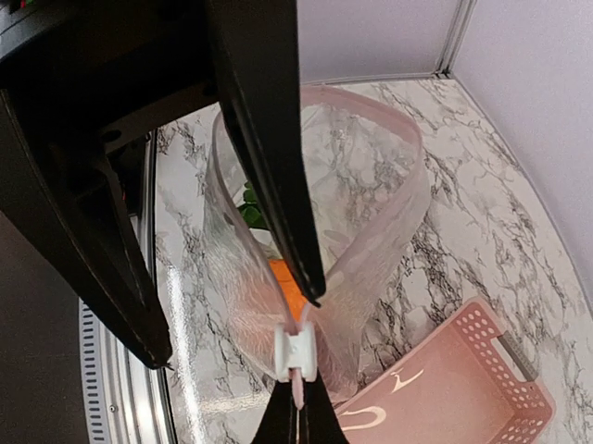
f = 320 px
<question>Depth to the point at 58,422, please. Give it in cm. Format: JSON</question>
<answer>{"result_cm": 31.7}</answer>
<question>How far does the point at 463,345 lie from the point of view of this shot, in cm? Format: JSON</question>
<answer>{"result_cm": 37.6}</answer>
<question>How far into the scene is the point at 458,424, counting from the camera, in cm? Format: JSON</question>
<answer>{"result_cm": 32.3}</answer>
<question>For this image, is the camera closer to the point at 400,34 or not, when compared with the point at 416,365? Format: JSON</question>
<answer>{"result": false}</answer>
